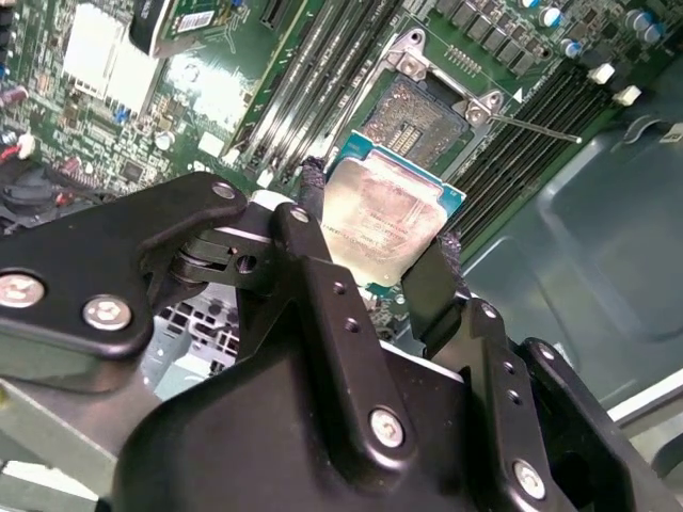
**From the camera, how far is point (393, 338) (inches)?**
About 13.1 in.

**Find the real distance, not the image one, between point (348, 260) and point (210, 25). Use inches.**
About 5.4 in.

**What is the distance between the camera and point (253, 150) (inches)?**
About 9.9 in.

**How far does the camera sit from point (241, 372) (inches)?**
About 2.6 in.

